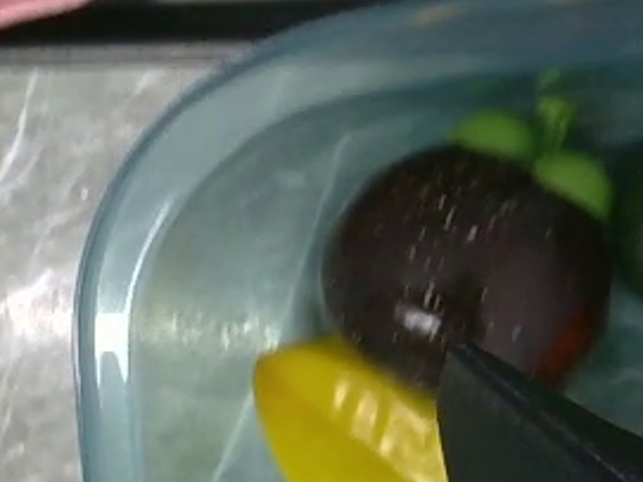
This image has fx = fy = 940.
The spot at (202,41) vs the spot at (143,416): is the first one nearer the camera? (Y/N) N
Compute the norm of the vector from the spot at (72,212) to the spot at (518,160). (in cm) 14 cm
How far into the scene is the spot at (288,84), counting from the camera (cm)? 18 cm
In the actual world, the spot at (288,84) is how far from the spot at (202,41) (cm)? 9 cm
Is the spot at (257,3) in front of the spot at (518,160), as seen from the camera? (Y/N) N
